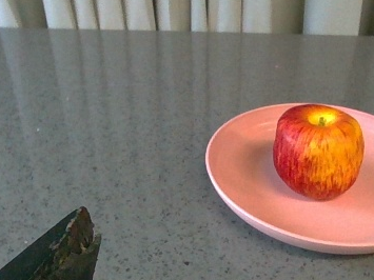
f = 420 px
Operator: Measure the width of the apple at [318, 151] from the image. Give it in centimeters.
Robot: 6.6 cm
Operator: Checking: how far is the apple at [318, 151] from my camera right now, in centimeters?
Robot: Close to 29.5 cm.
